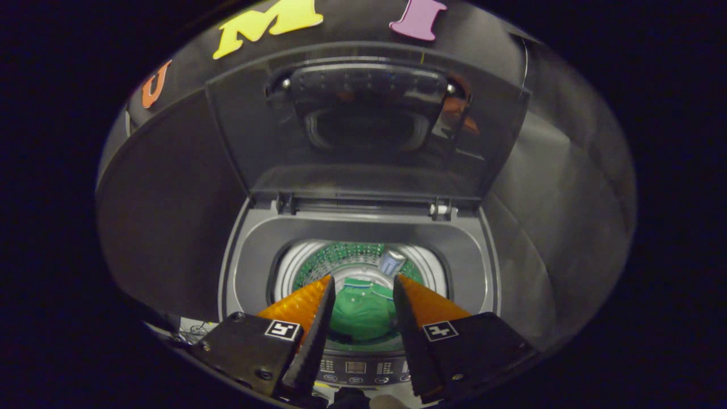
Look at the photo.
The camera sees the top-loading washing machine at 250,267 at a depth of 21.6 centimeters.
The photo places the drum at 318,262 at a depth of 27.3 centimeters.
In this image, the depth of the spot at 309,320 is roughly 7.9 centimeters.
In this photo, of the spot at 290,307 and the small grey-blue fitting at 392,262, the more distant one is the small grey-blue fitting at 392,262.
